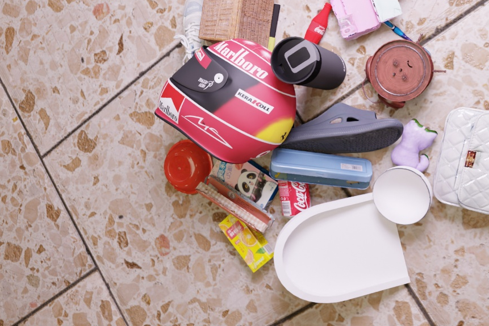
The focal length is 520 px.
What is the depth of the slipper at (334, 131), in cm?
106.8
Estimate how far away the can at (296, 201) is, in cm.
111.2
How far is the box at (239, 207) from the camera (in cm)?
114.6
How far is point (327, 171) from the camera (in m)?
1.045
